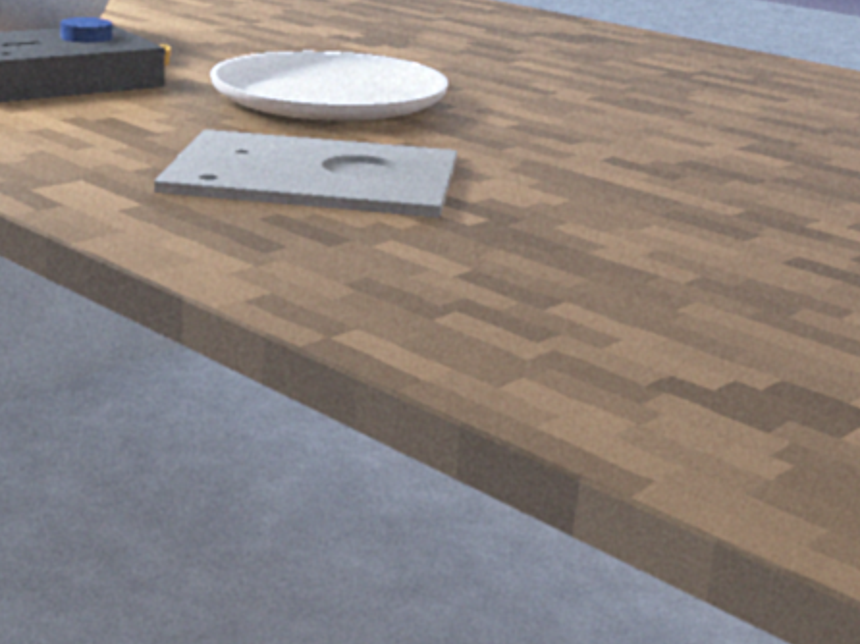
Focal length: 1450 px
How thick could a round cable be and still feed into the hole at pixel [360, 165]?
5.4 centimeters
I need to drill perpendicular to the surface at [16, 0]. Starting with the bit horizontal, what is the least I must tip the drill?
10°
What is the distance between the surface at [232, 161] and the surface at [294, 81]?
27.4 centimeters
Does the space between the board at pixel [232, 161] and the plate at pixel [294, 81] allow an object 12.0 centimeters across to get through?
No
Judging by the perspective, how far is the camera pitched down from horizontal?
22°
